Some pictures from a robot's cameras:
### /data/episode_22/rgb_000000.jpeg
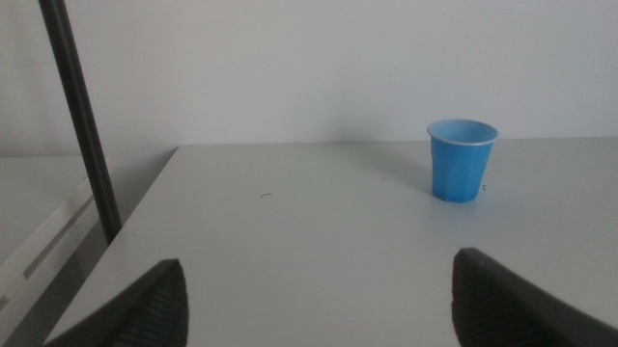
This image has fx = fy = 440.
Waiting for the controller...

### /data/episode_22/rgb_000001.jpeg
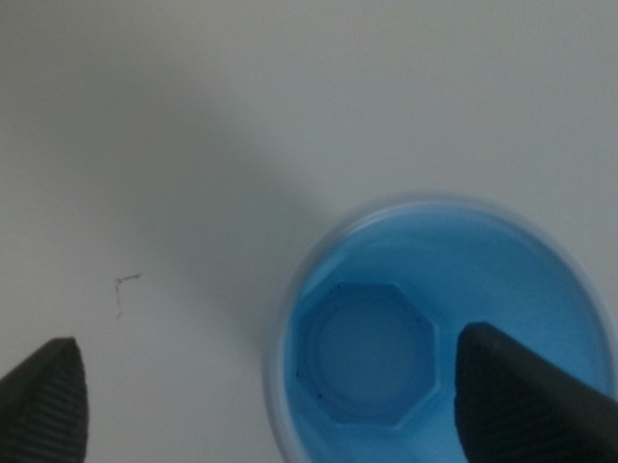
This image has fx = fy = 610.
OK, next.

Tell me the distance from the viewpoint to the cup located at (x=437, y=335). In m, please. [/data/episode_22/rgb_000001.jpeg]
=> 0.196
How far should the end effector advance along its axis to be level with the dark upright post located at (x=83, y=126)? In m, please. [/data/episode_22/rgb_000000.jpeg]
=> 0.310
